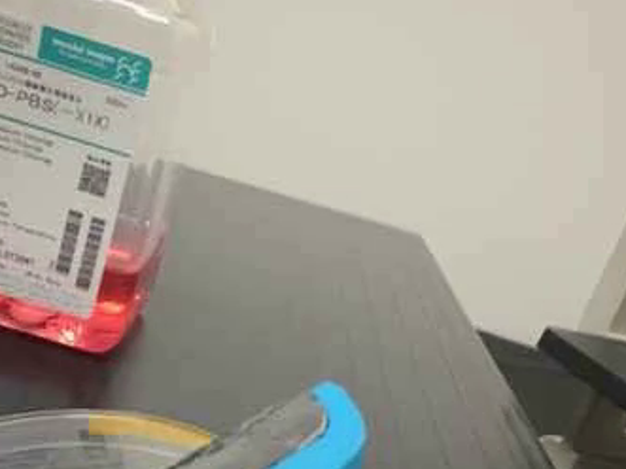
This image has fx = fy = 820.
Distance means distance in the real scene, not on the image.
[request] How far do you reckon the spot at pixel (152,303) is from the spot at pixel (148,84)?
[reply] 123 mm
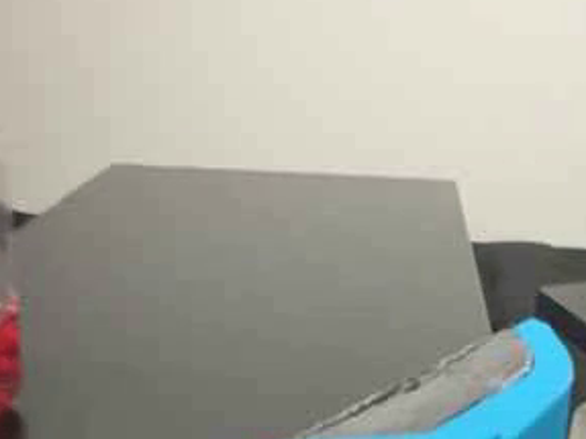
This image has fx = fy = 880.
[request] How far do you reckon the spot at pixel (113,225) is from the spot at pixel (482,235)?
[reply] 608 mm
